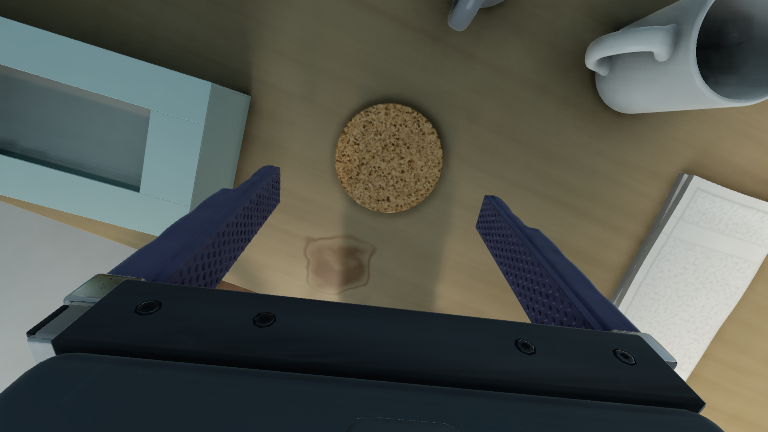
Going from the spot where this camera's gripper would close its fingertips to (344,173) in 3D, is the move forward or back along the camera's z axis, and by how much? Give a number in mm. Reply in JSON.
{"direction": "forward", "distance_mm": 91}

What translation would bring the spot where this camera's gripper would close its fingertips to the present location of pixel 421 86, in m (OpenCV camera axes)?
(0.035, -0.105, 0.082)

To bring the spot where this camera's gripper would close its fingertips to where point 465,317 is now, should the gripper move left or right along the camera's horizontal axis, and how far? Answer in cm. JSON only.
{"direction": "right", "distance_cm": 2.1}

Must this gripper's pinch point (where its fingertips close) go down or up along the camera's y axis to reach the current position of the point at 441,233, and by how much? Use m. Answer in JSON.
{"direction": "down", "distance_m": 0.029}

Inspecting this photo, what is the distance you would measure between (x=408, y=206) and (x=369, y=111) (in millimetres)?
94

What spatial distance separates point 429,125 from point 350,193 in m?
0.095

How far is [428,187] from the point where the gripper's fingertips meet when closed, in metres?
0.107

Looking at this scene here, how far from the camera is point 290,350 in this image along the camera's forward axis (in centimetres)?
6.4

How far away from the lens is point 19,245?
44.4 centimetres

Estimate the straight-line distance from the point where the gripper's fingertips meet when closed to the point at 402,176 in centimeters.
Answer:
9.9

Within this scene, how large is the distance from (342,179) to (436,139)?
0.308 feet

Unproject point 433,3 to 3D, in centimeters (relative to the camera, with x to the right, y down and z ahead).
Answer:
(4.2, -18.0, 27.5)

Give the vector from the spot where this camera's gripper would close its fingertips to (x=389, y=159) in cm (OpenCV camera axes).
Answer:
(0.6, -4.1, 9.0)

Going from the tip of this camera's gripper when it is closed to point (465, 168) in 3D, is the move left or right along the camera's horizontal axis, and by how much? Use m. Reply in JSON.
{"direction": "right", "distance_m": 0.079}

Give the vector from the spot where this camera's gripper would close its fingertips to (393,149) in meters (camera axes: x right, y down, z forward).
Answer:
(0.010, -0.050, 0.088)

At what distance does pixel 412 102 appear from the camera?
0.960 feet

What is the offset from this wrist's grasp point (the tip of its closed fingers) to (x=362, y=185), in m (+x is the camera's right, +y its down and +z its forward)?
(-0.019, -0.017, 0.094)

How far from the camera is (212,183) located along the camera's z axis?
26.1 centimetres

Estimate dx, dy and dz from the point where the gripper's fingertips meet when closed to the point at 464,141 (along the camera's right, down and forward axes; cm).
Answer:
(7.6, -5.8, 9.4)

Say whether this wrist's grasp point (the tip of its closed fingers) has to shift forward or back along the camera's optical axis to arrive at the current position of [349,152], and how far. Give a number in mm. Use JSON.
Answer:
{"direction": "forward", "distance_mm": 87}
